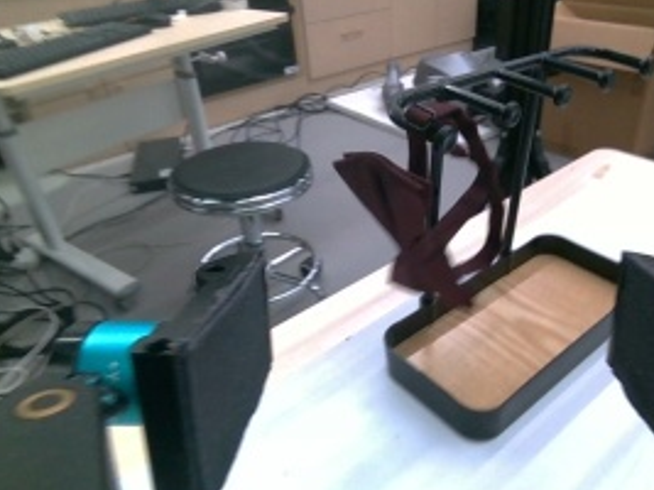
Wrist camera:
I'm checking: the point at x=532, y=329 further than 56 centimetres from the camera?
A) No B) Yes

A

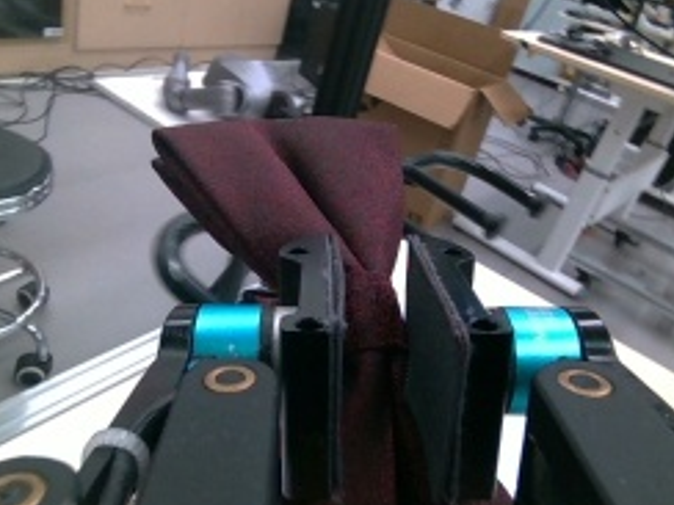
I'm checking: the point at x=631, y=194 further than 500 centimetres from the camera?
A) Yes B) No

B

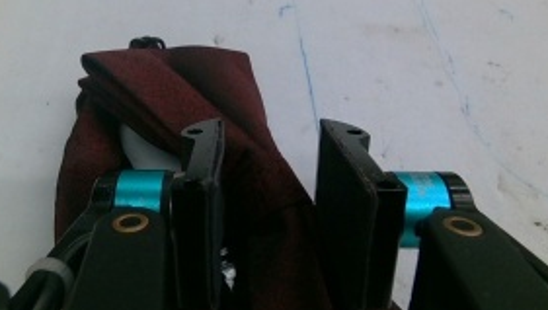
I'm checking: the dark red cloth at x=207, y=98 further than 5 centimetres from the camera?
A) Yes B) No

A

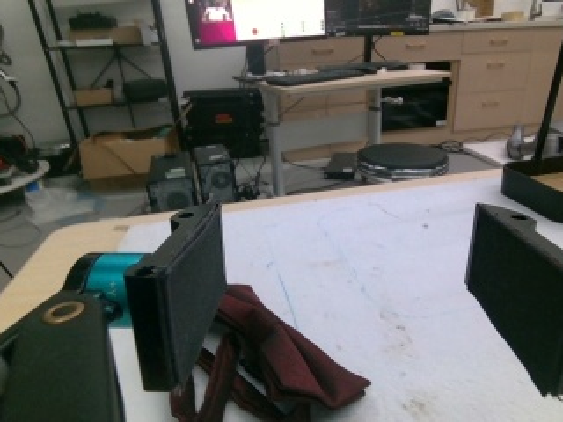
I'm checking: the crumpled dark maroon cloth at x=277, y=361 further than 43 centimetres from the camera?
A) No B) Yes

A

